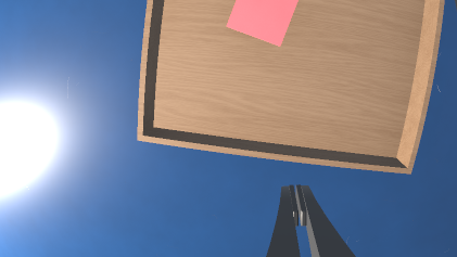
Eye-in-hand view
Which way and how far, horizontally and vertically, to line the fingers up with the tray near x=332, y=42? 4.4 cm right, then 7.0 cm up.
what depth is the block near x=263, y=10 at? ~22.3 cm.
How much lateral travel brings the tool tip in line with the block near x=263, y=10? 1.6 cm left.
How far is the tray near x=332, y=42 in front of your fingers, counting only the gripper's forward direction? ~14.8 cm.
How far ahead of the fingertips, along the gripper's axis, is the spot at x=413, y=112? ~13.8 cm.
